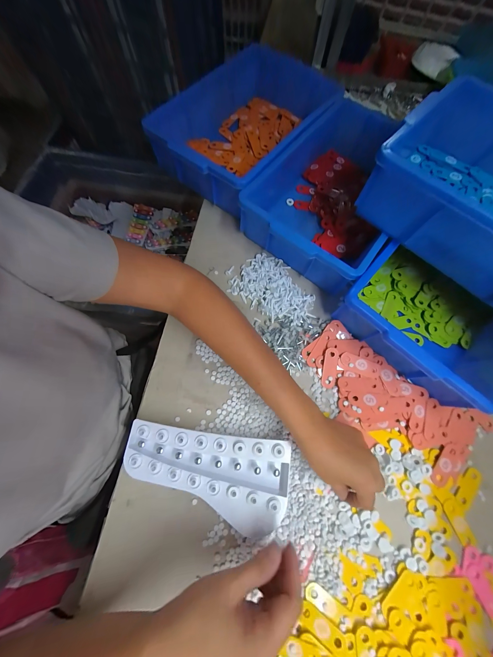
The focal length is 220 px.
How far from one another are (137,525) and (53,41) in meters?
1.24

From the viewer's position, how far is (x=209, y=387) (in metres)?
0.36

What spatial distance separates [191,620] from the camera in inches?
7.72

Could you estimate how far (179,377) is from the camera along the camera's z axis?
364 mm

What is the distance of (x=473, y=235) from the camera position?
0.28 metres

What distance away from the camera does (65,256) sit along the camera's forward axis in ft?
0.63

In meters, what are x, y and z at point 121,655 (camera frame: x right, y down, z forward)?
(-0.109, 0.286, 0.192)

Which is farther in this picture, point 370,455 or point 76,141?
point 76,141

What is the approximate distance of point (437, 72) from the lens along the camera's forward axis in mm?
579

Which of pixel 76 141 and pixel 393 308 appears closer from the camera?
pixel 393 308

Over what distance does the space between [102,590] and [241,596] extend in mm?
208

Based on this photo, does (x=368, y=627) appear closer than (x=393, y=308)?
Yes

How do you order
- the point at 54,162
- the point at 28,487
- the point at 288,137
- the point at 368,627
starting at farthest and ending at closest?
the point at 54,162 > the point at 288,137 > the point at 368,627 > the point at 28,487

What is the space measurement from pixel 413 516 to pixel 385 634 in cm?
13.7

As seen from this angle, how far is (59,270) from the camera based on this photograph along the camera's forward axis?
19.5cm

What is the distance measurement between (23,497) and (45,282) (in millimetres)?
227

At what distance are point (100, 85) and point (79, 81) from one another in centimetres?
8.3

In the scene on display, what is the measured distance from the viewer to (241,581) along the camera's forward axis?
0.22m

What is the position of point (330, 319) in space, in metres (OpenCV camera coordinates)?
(0.156, -0.016, 0.406)

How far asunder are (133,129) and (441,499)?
1289 millimetres

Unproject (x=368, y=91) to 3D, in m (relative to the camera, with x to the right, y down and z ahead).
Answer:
(0.332, -0.646, 0.601)

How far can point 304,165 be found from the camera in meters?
0.49

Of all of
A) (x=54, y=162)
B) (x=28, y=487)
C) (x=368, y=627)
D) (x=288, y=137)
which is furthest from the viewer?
(x=54, y=162)
